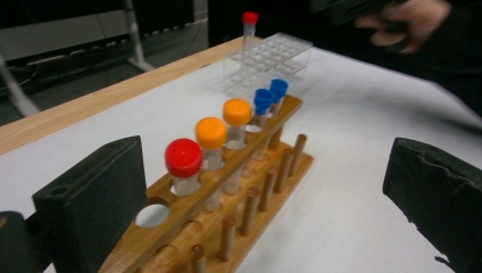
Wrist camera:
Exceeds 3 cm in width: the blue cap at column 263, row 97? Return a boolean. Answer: false
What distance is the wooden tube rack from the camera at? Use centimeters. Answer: 14.6 cm
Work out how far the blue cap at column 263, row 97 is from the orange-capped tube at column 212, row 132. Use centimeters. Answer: 7.1 cm
